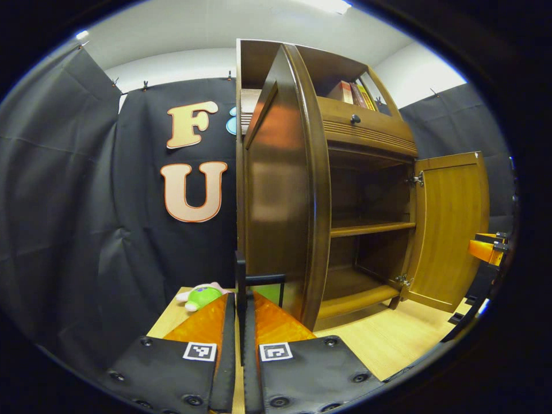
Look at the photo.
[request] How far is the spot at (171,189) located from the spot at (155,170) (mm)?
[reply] 162mm.
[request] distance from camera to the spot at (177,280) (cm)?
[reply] 89.7cm.
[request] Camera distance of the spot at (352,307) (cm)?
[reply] 51.7cm.
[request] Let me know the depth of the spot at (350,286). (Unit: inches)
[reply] 26.7in.
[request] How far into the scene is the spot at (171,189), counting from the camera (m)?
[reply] 0.848m.
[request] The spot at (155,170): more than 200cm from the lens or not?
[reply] No.
